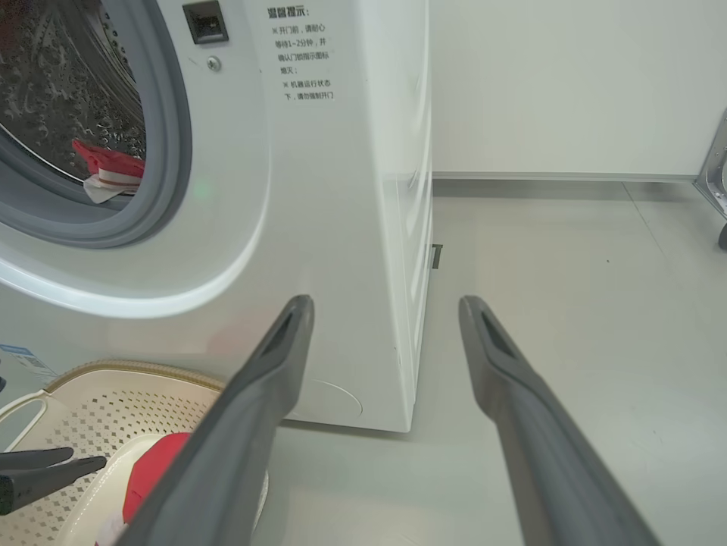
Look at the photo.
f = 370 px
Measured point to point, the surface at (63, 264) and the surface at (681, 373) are 0.779 m apart.
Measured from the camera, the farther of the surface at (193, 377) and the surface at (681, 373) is the surface at (681, 373).
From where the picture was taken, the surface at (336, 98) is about 0.219 m away.
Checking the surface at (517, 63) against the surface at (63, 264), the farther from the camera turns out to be the surface at (517, 63).
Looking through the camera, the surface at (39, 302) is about 0.402 m away.
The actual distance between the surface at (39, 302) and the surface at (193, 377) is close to 0.185 m.
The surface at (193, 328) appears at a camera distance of 0.379 m.
